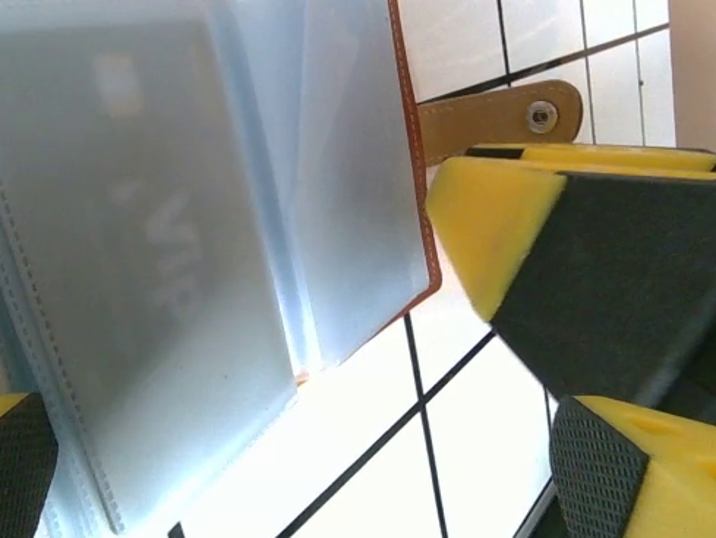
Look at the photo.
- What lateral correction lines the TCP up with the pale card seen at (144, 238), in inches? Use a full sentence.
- The lateral move that lines the hand up with the pale card seen at (144, 238) is 1.2 in left.
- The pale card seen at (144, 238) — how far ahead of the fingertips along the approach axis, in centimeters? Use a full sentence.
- For the fingertips to be even with the pale card seen at (144, 238), the arm must advance 2.6 cm.
